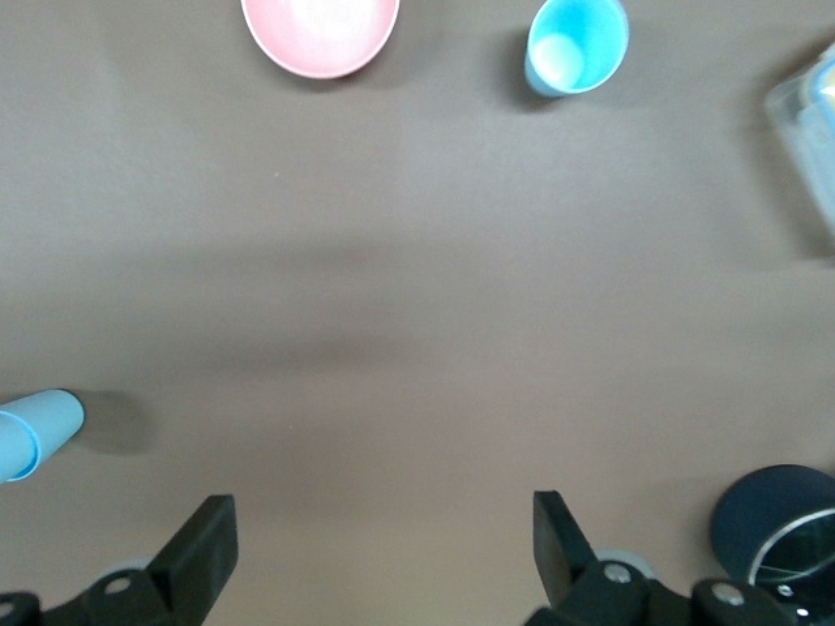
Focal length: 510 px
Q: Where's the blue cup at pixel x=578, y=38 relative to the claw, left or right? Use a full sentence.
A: With the gripper as reference, the blue cup at pixel x=578, y=38 sits to the right.
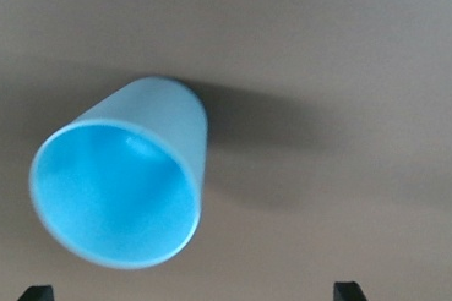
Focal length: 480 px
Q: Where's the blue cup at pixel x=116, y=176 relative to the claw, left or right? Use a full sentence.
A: With the gripper as reference, the blue cup at pixel x=116, y=176 sits to the left.
